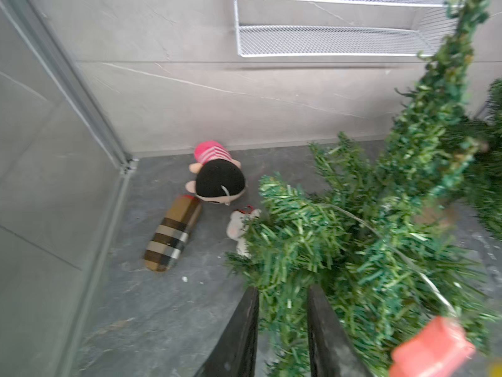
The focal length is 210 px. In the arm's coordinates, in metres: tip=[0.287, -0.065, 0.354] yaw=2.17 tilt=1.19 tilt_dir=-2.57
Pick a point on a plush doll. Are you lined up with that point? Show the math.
Plush doll: pixel (218, 176)
Going straight down, the gripper lands at: (267, 357)
Offset right in the image ~ -0.123 m
Offset up in the image ~ 0.286 m
Image right, in the arm's axes = (cos(yaw), sin(yaw)) = (cos(2.17), sin(2.17)) = (-0.564, 0.826)
Image up, in the arm's axes = (-sin(yaw), cos(yaw)) = (-0.826, -0.564)
Move = offset right * image right + offset up * image up = -0.123 * (-0.564, 0.826) + 0.286 * (-0.826, -0.564) = (-0.167, -0.263) m
Target = tip + move = (0.287, -0.065) + (-0.167, -0.263) = (0.120, -0.328) m
Length of the move = sqrt((-0.167)**2 + (-0.263)**2) = 0.312 m
Lined up (within 0.02 m)? 0.312 >= 0.02, so no
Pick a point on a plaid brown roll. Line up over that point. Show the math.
Plaid brown roll: pixel (173, 235)
Going straight down, the gripper lands at: (267, 357)
Offset right in the image ~ -0.200 m
Offset up in the image ~ 0.179 m
Image right, in the arm's axes = (cos(yaw), sin(yaw)) = (cos(2.17), sin(2.17)) = (-0.564, 0.826)
Image up, in the arm's axes = (-sin(yaw), cos(yaw)) = (-0.826, -0.564)
Move = offset right * image right + offset up * image up = -0.200 * (-0.564, 0.826) + 0.179 * (-0.826, -0.564) = (-0.035, -0.266) m
Target = tip + move = (0.287, -0.065) + (-0.035, -0.266) = (0.252, -0.331) m
Length of the move = sqrt((-0.035)**2 + (-0.266)**2) = 0.268 m
Lined up already (within 0.02 m)? 0.268 >= 0.02, so no
